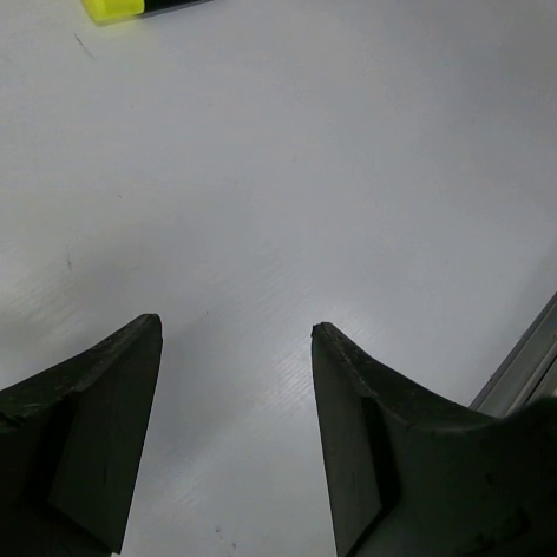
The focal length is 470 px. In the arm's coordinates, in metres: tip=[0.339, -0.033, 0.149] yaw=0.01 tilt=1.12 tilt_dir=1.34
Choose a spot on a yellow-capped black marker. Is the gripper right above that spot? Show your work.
Yellow-capped black marker: pixel (106, 7)
Where the gripper would land: (137, 344)
Offset right in the image ~ -0.035 m
Offset up in the image ~ 0.197 m
Image right, in the arm's axes = (cos(yaw), sin(yaw)) = (cos(0.01), sin(0.01)) = (1.000, 0.010)
Image up, in the arm's axes = (-sin(yaw), cos(yaw)) = (-0.010, 1.000)
Move = offset right * image right + offset up * image up = -0.035 * (1.000, 0.010) + 0.197 * (-0.010, 1.000) = (-0.037, 0.197) m
Target = tip + move = (0.339, -0.033) + (-0.037, 0.197) = (0.302, 0.164) m
Distance to move = sqrt((-0.037)**2 + 0.197**2) = 0.200 m
Lined up (within 0.02 m)? 0.200 >= 0.02, so no
